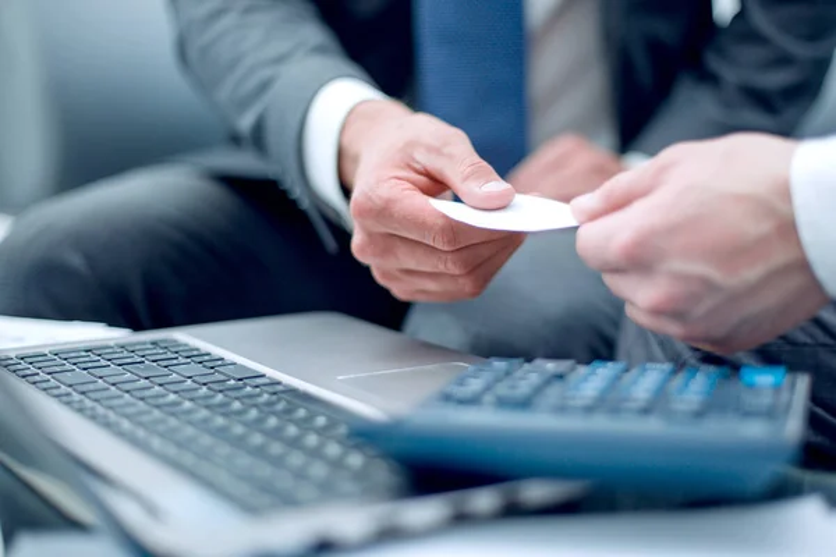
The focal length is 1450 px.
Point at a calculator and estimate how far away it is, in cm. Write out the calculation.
Location: (609, 425)
Edge pixels: (354, 425), (806, 425)
Size in pixels = 806 - 354 = 452 px
Real size: about 17.0 cm
Distance = focal length * real size / size in pixels = 1450 * 17.0 / 452 = 54.5 cm
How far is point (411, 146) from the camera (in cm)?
80.8
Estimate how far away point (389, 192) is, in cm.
78.2
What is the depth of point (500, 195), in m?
0.729
